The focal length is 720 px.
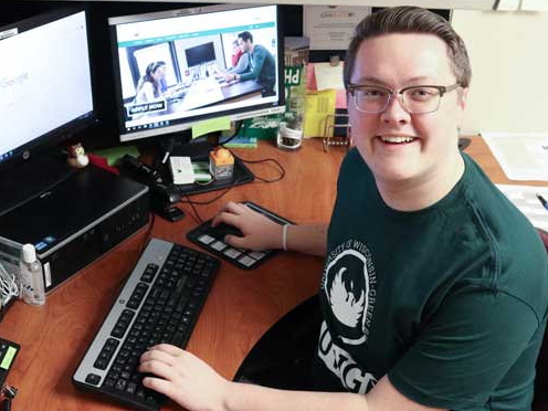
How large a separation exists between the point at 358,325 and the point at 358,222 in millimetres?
181

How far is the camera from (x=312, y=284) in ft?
4.92

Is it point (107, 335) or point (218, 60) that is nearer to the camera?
point (107, 335)

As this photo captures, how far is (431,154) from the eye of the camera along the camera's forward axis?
44.0 inches

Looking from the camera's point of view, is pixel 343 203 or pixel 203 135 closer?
pixel 343 203

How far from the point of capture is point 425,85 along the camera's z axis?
3.59 feet

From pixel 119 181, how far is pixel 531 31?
1.19 metres

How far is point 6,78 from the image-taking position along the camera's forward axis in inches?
55.5

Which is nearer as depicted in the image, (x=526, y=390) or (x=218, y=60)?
(x=526, y=390)

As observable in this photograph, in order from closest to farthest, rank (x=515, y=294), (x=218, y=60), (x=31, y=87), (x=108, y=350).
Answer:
(x=515, y=294)
(x=108, y=350)
(x=31, y=87)
(x=218, y=60)

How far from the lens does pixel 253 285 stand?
4.86ft

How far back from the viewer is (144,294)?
4.54ft

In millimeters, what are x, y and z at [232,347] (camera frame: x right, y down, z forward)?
(-76, 260, 1325)

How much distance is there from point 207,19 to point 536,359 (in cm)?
104

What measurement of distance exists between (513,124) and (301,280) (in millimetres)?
988

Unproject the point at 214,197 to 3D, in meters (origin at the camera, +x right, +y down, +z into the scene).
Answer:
(-0.14, -0.02, 1.76)

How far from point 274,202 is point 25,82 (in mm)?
623

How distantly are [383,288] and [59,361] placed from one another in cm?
58

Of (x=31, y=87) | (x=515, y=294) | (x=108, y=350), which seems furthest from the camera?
(x=31, y=87)

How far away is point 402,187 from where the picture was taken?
3.86 feet

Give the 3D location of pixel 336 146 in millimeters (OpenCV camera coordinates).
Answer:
(171, -162, 1987)

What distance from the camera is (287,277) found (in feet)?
4.96

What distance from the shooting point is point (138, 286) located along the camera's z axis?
140 centimetres
